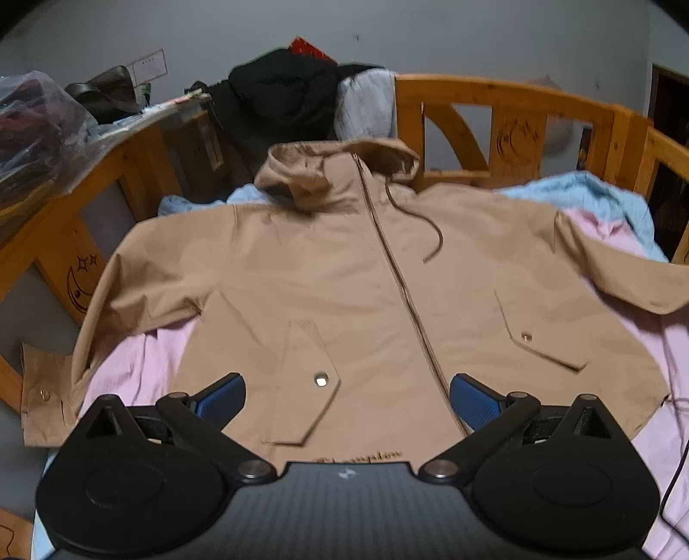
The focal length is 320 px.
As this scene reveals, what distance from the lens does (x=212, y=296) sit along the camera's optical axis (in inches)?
15.35

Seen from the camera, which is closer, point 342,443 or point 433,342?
point 342,443

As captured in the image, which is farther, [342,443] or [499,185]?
[499,185]

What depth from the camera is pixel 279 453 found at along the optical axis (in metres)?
0.264

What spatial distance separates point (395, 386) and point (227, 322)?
210 mm

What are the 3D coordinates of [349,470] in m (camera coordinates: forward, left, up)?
(0.060, 0.000, -0.035)

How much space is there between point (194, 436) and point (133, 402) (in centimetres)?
34.0

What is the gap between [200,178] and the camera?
826mm

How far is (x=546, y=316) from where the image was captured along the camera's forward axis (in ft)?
1.183

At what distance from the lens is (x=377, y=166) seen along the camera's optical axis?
566 millimetres

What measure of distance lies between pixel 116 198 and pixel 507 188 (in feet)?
2.633

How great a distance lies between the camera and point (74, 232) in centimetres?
37.4

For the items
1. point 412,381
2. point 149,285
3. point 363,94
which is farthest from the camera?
point 363,94

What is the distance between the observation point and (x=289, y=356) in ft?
1.148

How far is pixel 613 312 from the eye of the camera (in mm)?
356

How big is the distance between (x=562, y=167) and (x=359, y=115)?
2156 mm

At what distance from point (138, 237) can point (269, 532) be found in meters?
0.472

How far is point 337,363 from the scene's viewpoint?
0.344 meters

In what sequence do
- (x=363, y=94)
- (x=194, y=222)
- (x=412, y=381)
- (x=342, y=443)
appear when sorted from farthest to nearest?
1. (x=363, y=94)
2. (x=194, y=222)
3. (x=412, y=381)
4. (x=342, y=443)

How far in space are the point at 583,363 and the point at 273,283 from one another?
0.409 m

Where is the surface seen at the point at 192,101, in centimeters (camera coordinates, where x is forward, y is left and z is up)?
(57.4, 35.7, 45.2)

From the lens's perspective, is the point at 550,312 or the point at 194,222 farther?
the point at 194,222

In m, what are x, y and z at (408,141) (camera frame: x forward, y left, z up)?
(0.557, -0.112, 0.302)
